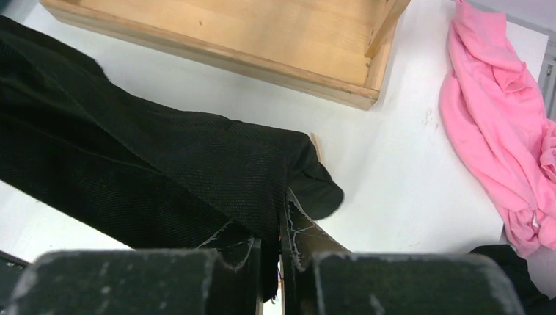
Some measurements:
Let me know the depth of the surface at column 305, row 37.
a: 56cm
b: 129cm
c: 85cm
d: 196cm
a
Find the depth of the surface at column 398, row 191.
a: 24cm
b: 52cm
b
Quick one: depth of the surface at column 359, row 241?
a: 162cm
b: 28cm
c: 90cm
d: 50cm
d
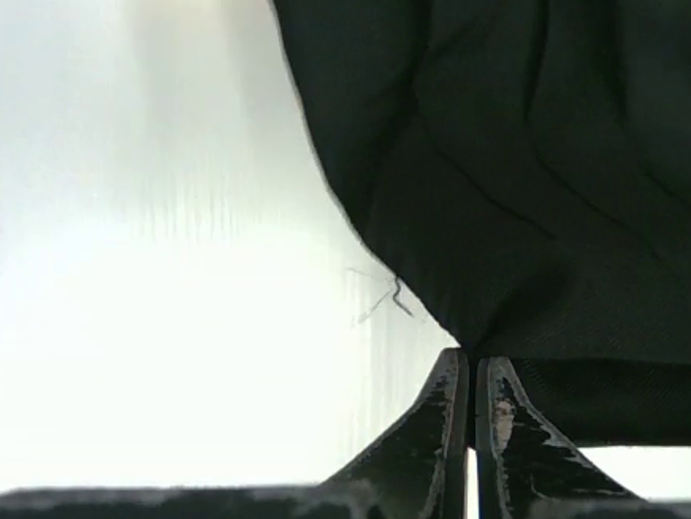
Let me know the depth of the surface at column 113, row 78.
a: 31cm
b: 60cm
a
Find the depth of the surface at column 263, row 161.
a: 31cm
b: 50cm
a
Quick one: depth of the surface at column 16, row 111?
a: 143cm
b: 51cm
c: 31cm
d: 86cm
c
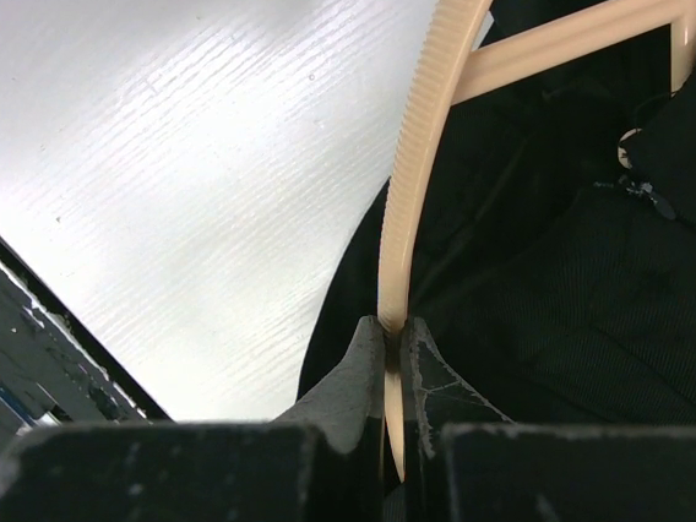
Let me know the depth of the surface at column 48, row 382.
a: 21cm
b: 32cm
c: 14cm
b
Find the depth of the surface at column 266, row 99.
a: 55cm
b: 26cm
b
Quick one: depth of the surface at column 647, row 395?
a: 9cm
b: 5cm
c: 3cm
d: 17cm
d
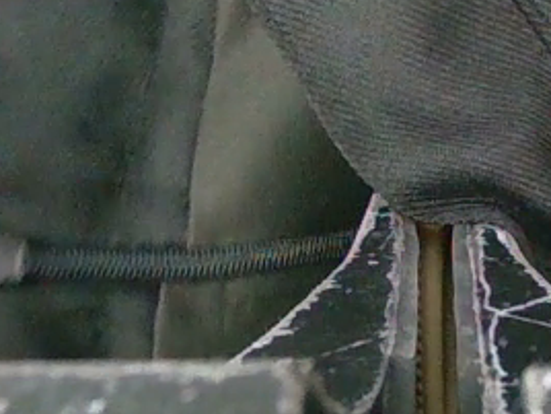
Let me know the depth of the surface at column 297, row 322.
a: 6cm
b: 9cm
b
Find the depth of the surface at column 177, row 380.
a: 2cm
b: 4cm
b
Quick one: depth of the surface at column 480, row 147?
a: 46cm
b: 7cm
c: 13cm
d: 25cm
c
